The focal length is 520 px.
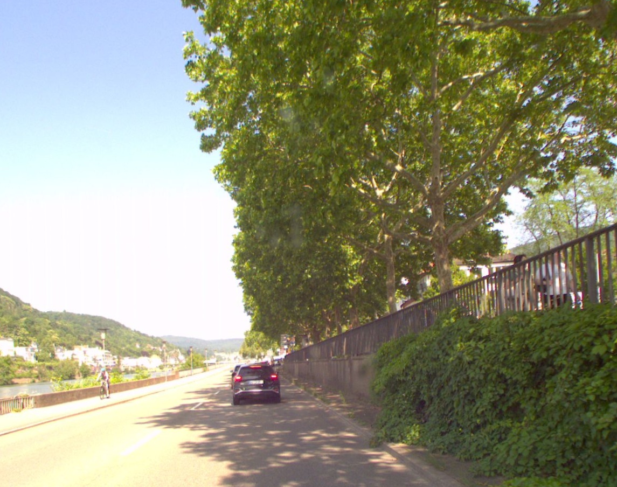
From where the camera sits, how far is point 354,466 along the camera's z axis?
279 inches

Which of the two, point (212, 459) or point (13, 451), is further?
point (13, 451)

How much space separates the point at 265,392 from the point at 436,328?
33.3ft

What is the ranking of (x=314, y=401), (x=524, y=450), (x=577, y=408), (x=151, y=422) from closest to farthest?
(x=577, y=408) < (x=524, y=450) < (x=151, y=422) < (x=314, y=401)

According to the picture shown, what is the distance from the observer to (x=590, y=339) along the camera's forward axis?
15.4 ft

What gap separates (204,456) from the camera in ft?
26.9

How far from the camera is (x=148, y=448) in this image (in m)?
8.96

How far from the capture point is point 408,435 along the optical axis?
8.16 meters

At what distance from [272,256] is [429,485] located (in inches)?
1128

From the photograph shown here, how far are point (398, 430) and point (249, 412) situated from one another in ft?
25.8

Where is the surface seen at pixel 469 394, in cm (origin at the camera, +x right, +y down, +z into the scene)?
(218, 203, 710)

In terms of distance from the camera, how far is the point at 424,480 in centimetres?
615

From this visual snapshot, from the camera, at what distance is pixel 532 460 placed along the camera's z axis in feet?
18.3

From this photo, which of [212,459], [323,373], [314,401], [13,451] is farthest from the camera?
[323,373]

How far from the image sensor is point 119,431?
39.1ft

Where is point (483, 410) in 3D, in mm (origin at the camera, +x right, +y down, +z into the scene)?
(2318, 2190, 6898)

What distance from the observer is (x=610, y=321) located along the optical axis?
452cm

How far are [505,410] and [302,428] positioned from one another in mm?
5755

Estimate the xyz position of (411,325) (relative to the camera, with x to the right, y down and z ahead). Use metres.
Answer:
(2.28, 1.82, 11.86)

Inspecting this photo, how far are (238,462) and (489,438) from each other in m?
3.63

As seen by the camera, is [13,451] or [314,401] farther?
[314,401]

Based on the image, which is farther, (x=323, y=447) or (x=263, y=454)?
(x=323, y=447)

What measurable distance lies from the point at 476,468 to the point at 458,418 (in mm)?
1624
